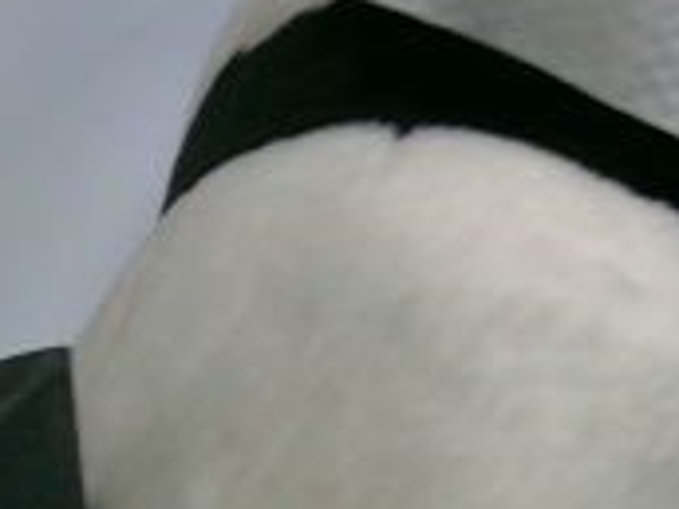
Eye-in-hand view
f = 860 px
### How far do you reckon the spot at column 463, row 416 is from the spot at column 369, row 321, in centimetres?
1.8

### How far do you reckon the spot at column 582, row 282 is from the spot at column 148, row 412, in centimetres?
5.8

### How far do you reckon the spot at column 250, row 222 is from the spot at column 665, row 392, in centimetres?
6.1

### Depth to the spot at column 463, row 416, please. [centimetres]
10.6

